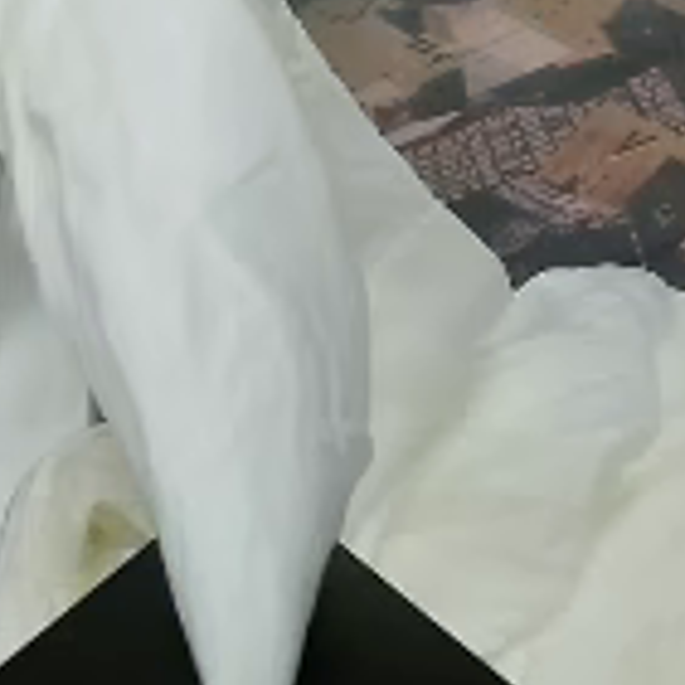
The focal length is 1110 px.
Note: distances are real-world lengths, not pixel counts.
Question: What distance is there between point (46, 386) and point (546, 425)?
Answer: approx 0.297 m

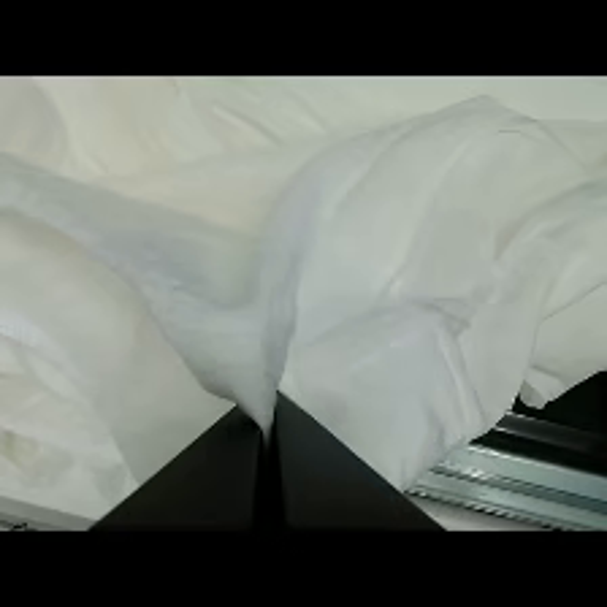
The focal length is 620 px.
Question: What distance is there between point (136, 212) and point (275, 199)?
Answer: approx 0.068 m

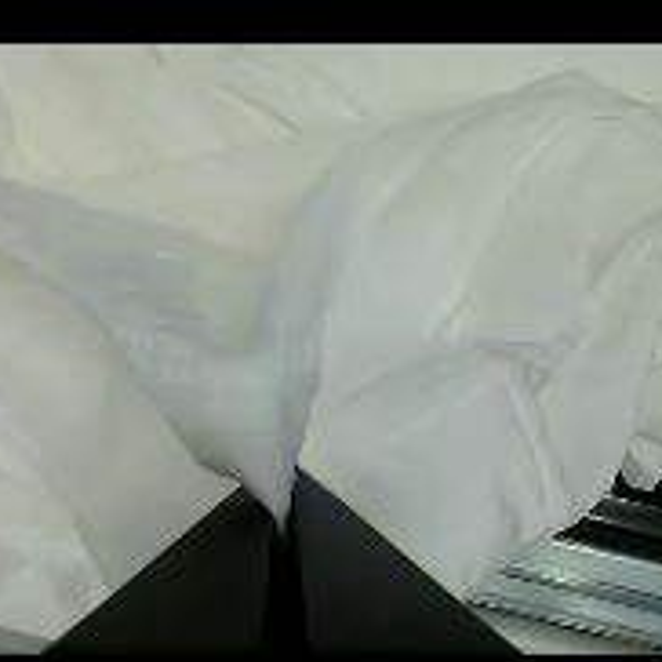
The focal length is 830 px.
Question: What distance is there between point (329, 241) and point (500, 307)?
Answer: approx 0.065 m

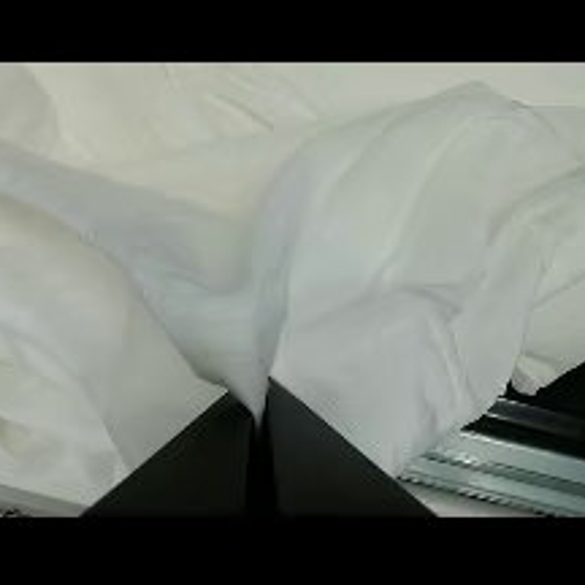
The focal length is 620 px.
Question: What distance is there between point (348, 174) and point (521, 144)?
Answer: approx 0.081 m

